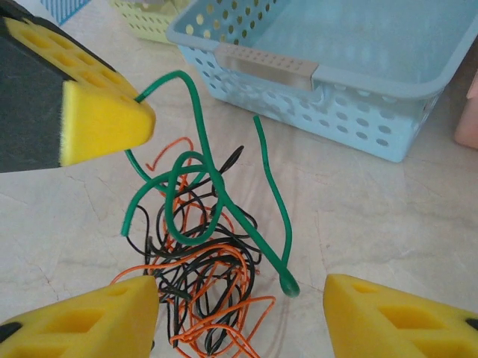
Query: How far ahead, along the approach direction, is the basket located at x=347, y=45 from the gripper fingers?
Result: ~24.6 cm
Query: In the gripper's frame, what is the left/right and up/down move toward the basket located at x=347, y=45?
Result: 10.7 cm to the right and 6.5 cm up
